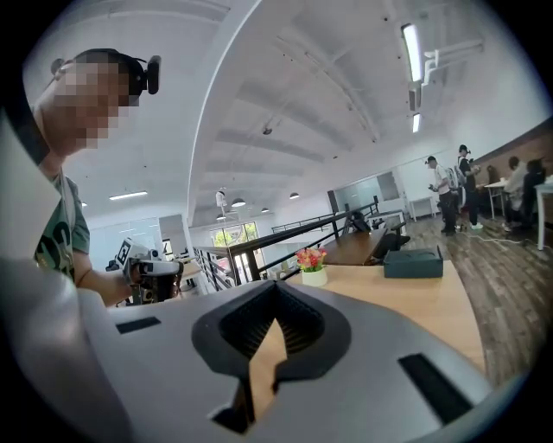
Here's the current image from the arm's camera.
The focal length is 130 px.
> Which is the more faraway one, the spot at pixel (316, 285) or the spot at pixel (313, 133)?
The spot at pixel (313, 133)
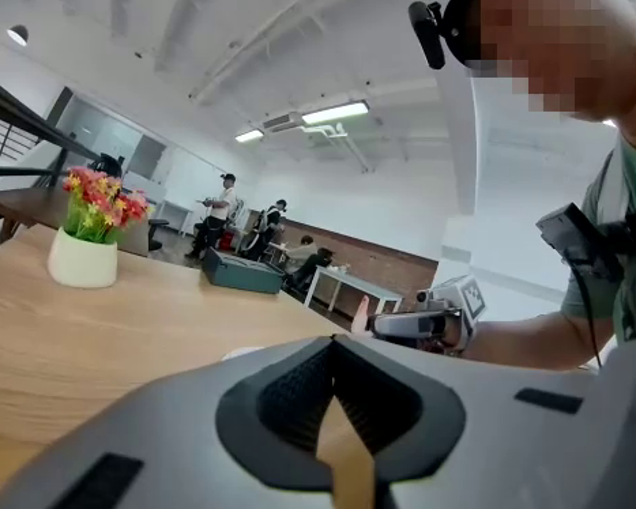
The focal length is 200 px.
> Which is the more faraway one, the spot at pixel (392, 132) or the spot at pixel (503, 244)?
The spot at pixel (392, 132)
